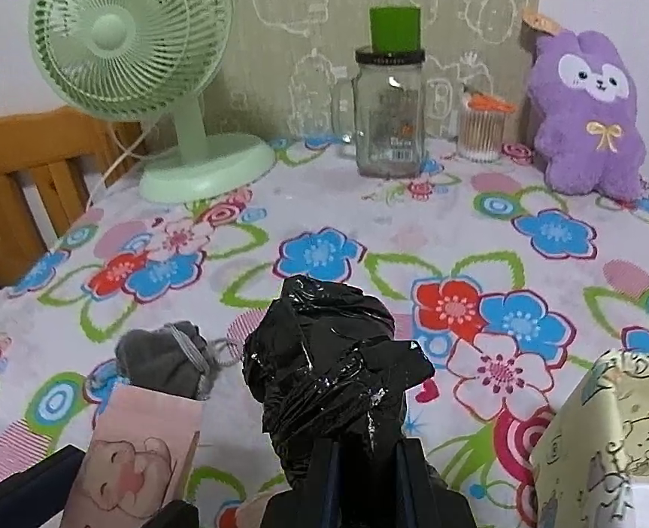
Prompt: Let me know the depth of the spot at pixel <462, 25>. Round it.
Response: 20 inches.

Prompt: Give the depth of the spot at pixel <583, 97> relative to the camera. Round it.
Response: 17 inches.

Prompt: How far apart are the spot at pixel <85, 100> and the spot at pixel <510, 7> in real space, point to point? Round it.
Response: 20 inches.

Prompt: Which object has the greater depth, the spot at pixel <85, 100> or the spot at pixel <510, 7>?
Response: The spot at pixel <510, 7>.

Prompt: Need depth of the spot at pixel <378, 7> from the camera. Round it.
Response: 16 inches.

Prompt: At what distance from the camera does the spot at pixel <495, 105> appear? Round it.
Response: 19 inches.

